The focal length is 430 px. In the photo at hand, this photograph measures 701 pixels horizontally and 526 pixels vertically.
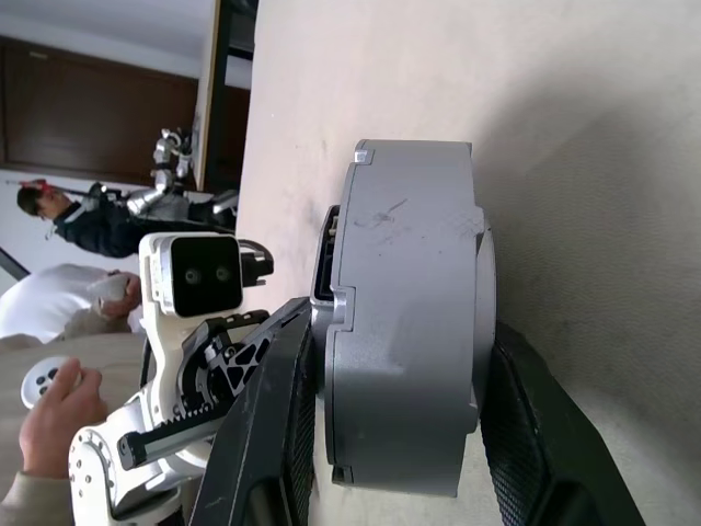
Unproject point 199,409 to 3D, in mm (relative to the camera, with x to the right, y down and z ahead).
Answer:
(-63, 64, 187)

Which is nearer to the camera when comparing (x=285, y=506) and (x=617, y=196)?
(x=285, y=506)

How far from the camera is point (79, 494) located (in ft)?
0.86

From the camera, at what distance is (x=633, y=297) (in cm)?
9.2

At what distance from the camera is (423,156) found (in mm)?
96

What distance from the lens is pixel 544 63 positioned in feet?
0.41

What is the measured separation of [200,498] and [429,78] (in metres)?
0.18

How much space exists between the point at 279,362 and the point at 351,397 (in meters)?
0.01

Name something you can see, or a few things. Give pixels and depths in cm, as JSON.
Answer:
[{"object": "housing", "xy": [400, 319], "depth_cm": 7.5}]

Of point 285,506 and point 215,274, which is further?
point 215,274

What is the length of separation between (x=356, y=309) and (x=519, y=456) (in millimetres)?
35

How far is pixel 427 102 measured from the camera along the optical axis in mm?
186

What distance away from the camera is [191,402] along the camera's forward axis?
7.68 inches

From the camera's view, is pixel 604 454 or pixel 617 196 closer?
pixel 604 454

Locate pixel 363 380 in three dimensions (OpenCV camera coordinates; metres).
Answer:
(0.003, 0.021, 0.075)

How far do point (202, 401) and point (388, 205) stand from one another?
0.15 meters

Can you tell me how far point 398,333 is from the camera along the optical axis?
7.5cm

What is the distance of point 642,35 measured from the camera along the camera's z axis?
0.325ft
